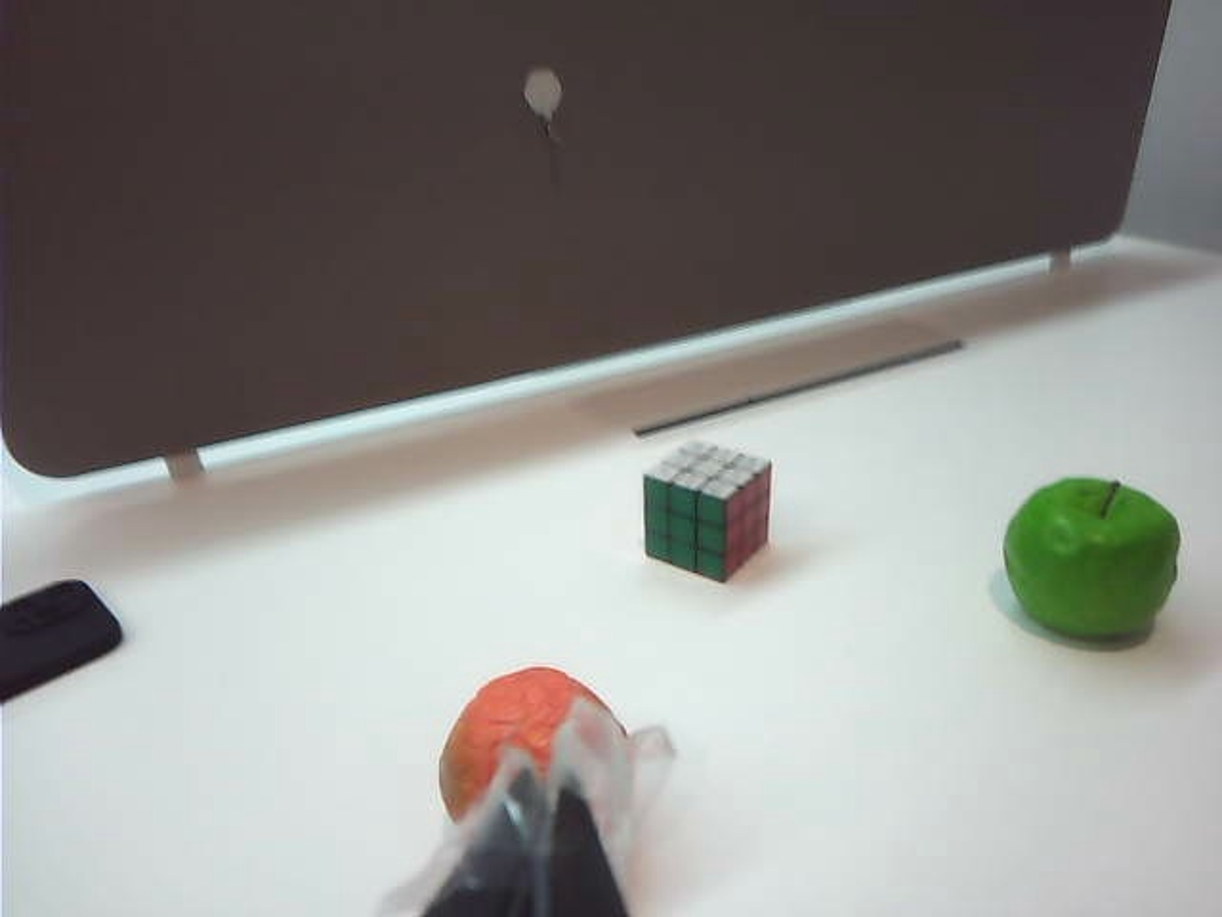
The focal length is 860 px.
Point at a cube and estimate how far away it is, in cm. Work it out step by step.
Pixel: (707, 491)
Endpoints: (643, 495), (765, 525)
Apparent size = √((765 − 643)² + (525 − 495)²) = 126 px
Real size ≈ 7.7 cm
Distance from the camera = focal length × real size / apparent size = 860 × 7.7 / 126 = 52.6 cm
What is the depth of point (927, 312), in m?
0.940
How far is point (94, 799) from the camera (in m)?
0.382
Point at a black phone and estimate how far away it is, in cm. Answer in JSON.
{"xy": [58, 629], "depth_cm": 47.3}
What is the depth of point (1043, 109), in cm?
93.2
